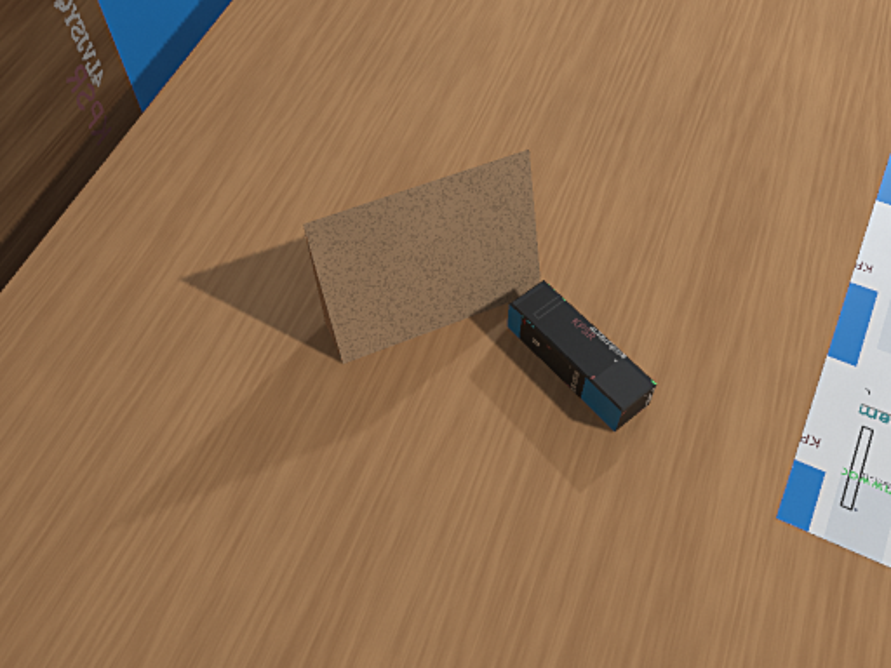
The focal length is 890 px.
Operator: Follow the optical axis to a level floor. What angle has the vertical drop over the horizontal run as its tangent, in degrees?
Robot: 58
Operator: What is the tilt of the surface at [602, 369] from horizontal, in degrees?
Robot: 0
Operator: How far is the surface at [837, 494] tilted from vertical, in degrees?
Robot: 90
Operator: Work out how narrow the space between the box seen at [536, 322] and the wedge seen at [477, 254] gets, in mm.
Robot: 6
